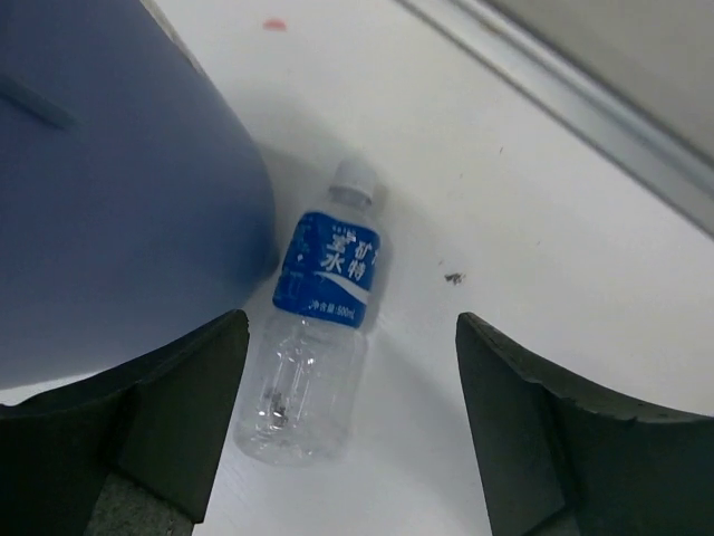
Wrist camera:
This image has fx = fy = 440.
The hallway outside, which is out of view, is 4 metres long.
<question>What's the sideways correction so the jaws line up with the blue bin at x=112, y=168? Report lengths in centimetres.</question>
<answer>7.8 to the left</answer>
<question>Work out how far the blue bin at x=112, y=168 is from the camera's viewpoint. Report lengths in centimetres.</question>
<answer>14.1</answer>
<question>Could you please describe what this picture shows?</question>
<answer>A clear bottle with a blue label lies on a white surface beside a large, rounded blue object, with dark gripper fingers at the lower edges of the view.</answer>
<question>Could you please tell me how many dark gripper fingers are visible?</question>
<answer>There are two dark gripper fingers visible.</answer>
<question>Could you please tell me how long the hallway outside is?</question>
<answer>4 metres long.</answer>
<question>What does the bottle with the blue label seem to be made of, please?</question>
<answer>It seems to be made of clear plastic.</answer>
